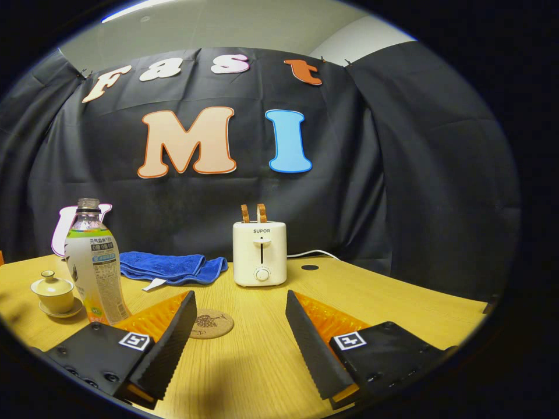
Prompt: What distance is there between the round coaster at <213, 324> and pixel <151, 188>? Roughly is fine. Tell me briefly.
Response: About 67 cm.

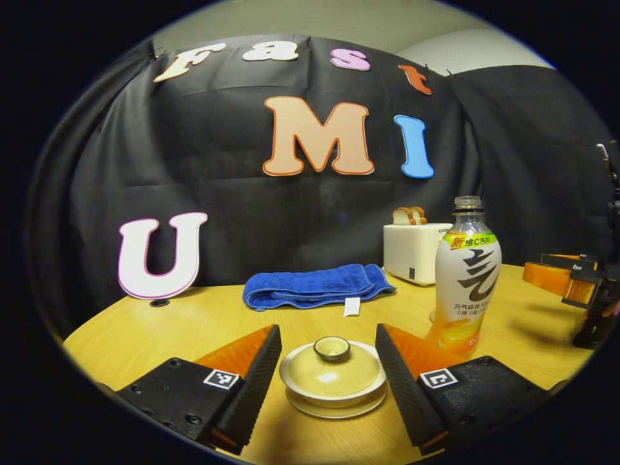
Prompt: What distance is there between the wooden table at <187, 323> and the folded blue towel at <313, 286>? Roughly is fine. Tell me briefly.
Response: About 33 cm.

